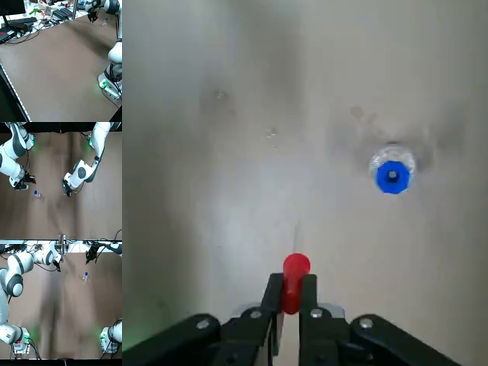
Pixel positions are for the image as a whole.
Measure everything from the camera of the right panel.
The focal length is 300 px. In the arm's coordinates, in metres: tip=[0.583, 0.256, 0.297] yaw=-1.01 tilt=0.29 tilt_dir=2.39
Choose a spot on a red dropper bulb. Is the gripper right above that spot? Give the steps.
Red dropper bulb: at (294, 273)
Going straight down, the gripper lands at: (361, 184)
Gap right in the image ≈ 0.001 m
Gap up in the image ≈ 0.010 m (measured in the arm's xy plane; from this camera angle, the point appears below the landing spot)
Image right, in the arm's axes = (cos(yaw), sin(yaw)) = (cos(-1.01), sin(-1.01)) = (0.532, -0.847)
Image up, in the arm's axes = (-sin(yaw), cos(yaw)) = (0.847, 0.532)
Move = gap right × image right + gap up × image up = 0.001 × (0.532, -0.847) + 0.010 × (0.847, 0.532) = (0.009, 0.004) m
Target = tip + move = (0.583, 0.256) + (0.009, 0.004) = (0.592, 0.260) m
Distance to move = √(0.009² + 0.004²) = 0.010 m
Lined up (within 0.02 m)? 0.010 < 0.02, so yes
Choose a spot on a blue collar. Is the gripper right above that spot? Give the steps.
Blue collar: at (392, 174)
Going straight down, the gripper lands at: (361, 184)
Gap right in the image ≈ 0.044 m
Gap up in the image ≈ 0.032 m
Image right, in the arm's axes = (cos(yaw), sin(yaw)) = (cos(-1.01), sin(-1.01)) = (0.532, -0.847)
Image up, in the arm's axes = (-sin(yaw), cos(yaw)) = (0.847, 0.532)
Move = gap right × image right + gap up × image up = 0.044 × (0.532, -0.847) + 0.032 × (0.847, 0.532) = (0.051, -0.020) m
Target = tip + move = (0.583, 0.256) + (0.051, -0.020) = (0.634, 0.236) m
Distance to move = √(0.051² + (-0.020)²) = 0.055 m
Lined up (within 0.02 m)? 0.055 ≥ 0.02, so no
